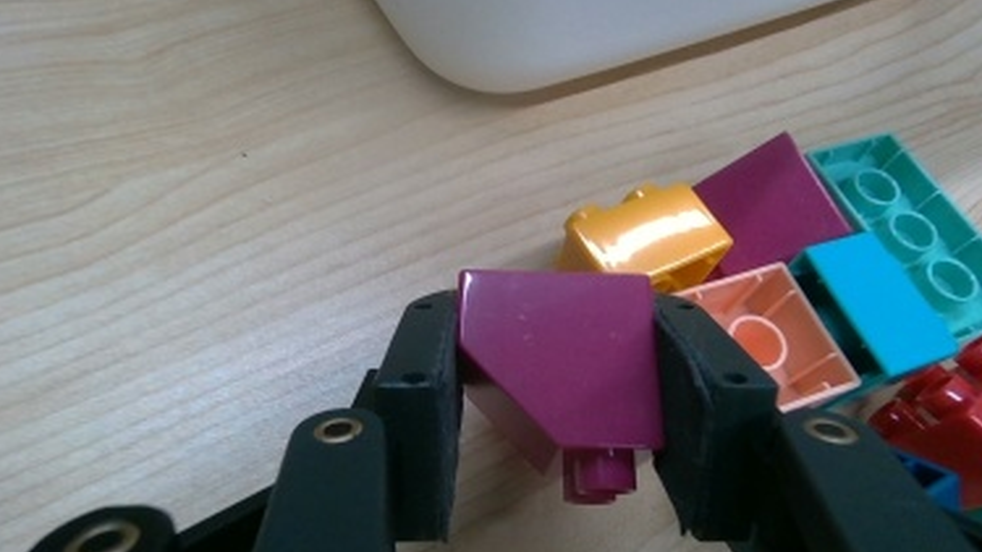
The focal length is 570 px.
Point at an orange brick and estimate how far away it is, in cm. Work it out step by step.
Location: (645, 234)
Edges: (573, 215), (729, 250)
Size in pixels = √((729 - 573)² + (250 - 215)²) = 160 px
Physical size ≈ 3.4 cm
Distance = focal length · physical size / size in pixels = 570 · 3.4 / 160 = 12.1 cm
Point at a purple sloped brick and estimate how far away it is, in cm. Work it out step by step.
Location: (561, 351)
Edges: (467, 387), (658, 387)
Size in pixels = 658 - 467 = 191 px
Physical size ≈ 3.1 cm
Distance = focal length · physical size / size in pixels = 570 · 3.1 / 191 = 9.3 cm
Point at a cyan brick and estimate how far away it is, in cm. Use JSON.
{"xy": [873, 299], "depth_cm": 11.9}
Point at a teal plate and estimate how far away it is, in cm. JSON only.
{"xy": [920, 228], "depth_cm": 15.7}
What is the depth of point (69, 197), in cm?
14.8
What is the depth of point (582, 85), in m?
0.186
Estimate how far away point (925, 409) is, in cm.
12.0
